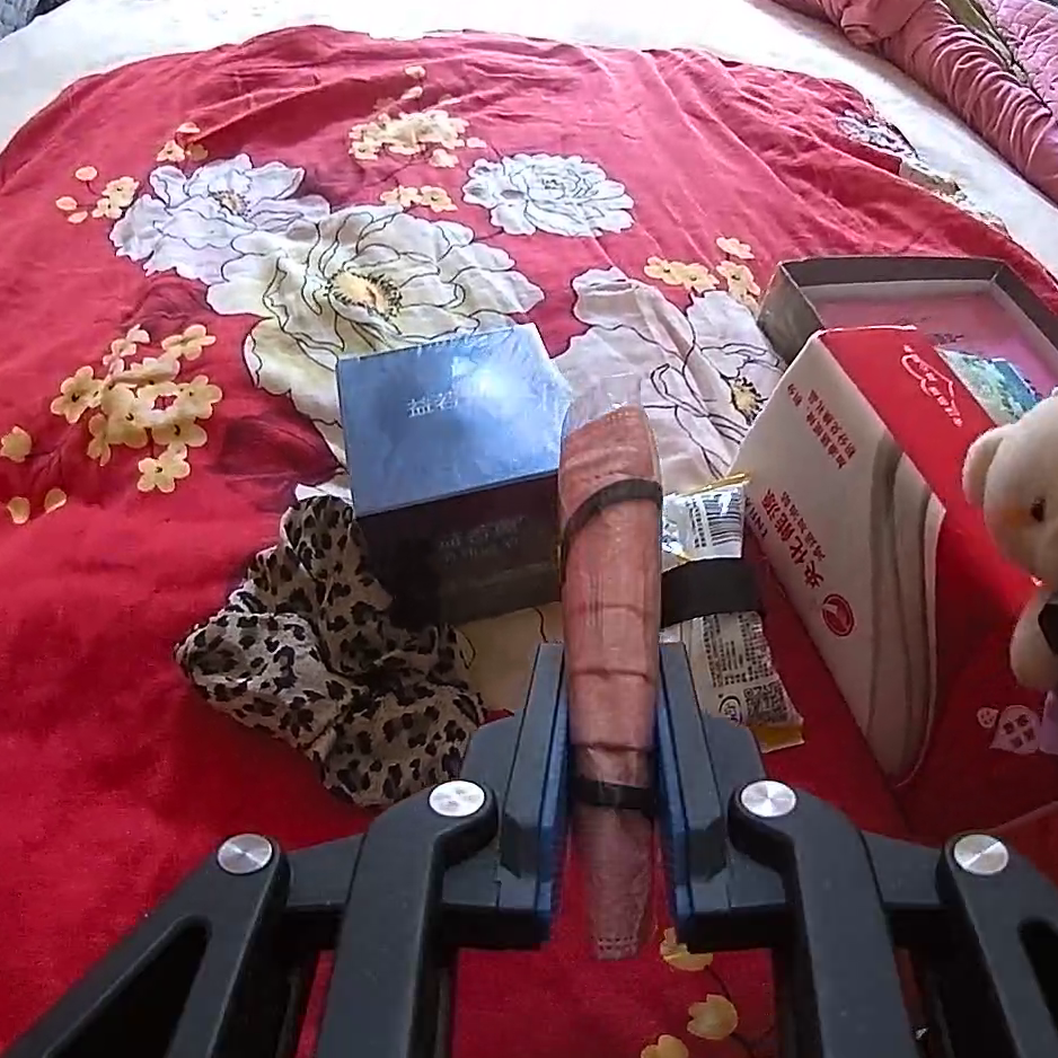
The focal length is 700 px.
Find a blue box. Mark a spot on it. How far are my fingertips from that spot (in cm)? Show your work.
Where the fingertips would meet: at (614, 667), depth ≈ 13.1 cm
Blue box: at (455, 466), depth ≈ 20.1 cm
Forward = object depth - fingertip depth = 20.1 - 13.1 = 7.0 cm
Right of the fingertips ≈ -4.7 cm
Down from the fingertips ≈ -4.1 cm
Distance = √(forward² + right² + down²) = √(7.0² + (-4.7)² + (-4.1)²) = 9.4 cm
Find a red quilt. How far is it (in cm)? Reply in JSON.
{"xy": [58, 373], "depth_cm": 25.0}
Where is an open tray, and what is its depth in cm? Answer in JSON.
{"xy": [906, 307], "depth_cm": 40.5}
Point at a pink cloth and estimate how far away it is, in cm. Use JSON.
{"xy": [610, 600], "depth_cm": 10.6}
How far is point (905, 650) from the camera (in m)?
0.209
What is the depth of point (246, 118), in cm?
40.4
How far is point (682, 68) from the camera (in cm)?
58.7
